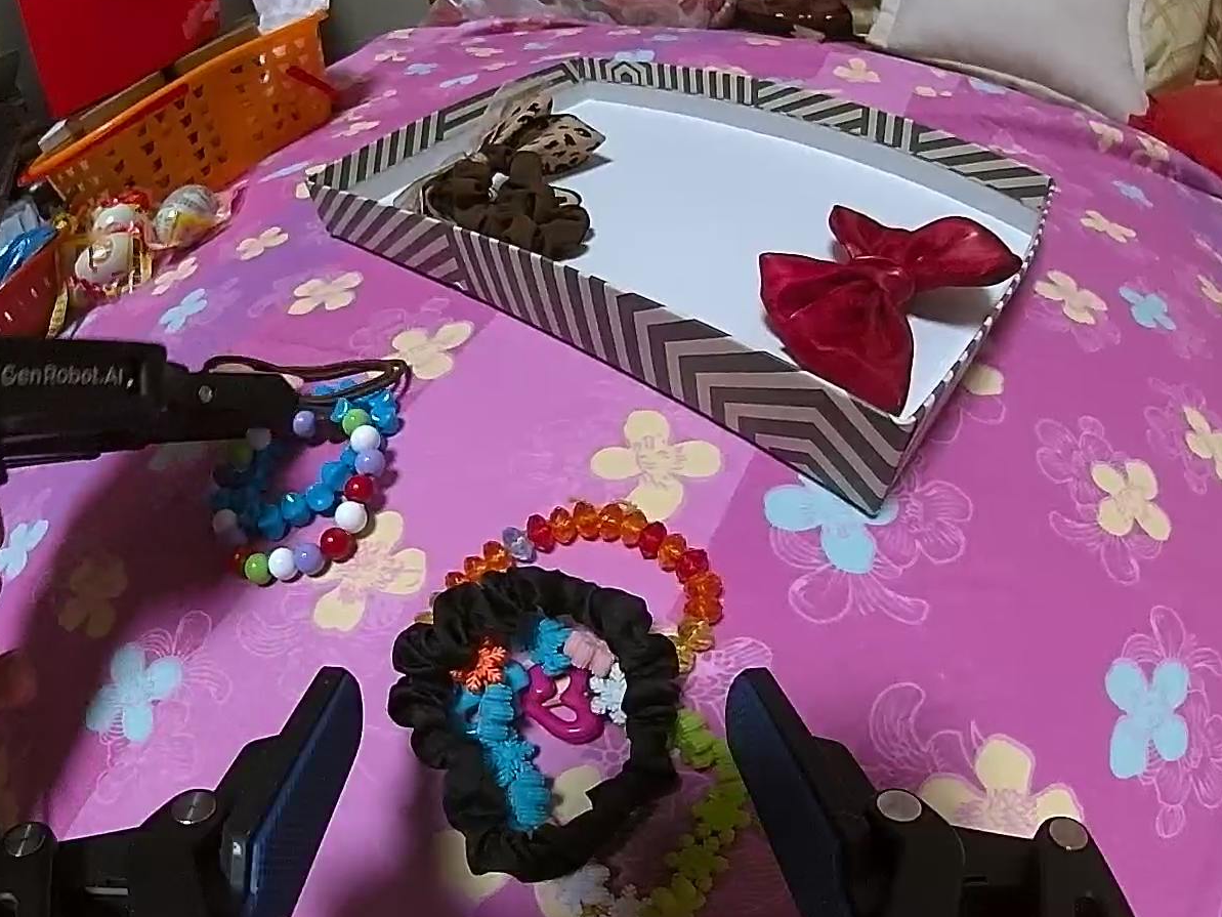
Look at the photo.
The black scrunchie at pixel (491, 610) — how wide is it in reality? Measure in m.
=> 0.056 m
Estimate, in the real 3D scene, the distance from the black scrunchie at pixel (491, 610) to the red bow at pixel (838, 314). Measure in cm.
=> 15.0 cm
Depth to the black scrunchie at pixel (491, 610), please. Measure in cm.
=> 13.8 cm
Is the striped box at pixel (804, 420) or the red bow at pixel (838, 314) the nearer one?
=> The striped box
